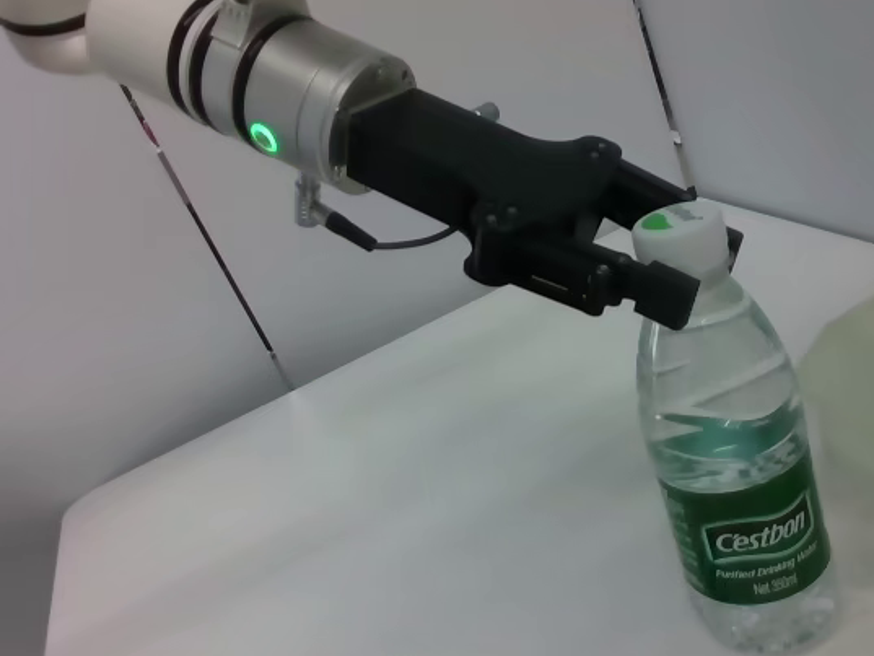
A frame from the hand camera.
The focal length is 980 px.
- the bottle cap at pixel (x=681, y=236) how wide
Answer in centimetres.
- Approximately 3.1 cm.
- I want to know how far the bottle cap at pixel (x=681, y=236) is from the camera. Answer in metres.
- It's 0.329 m away.
